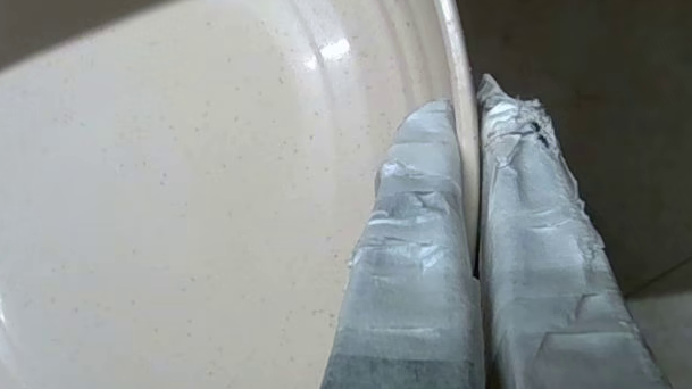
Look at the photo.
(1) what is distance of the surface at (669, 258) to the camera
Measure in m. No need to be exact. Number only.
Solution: 0.67
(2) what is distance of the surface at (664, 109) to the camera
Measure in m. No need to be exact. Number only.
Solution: 0.65
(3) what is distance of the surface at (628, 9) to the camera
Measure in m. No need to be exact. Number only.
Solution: 0.65
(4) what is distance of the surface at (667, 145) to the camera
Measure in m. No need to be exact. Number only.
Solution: 0.66
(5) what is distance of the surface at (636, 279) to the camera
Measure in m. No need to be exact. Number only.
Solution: 0.69
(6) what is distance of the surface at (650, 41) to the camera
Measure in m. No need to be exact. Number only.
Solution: 0.65
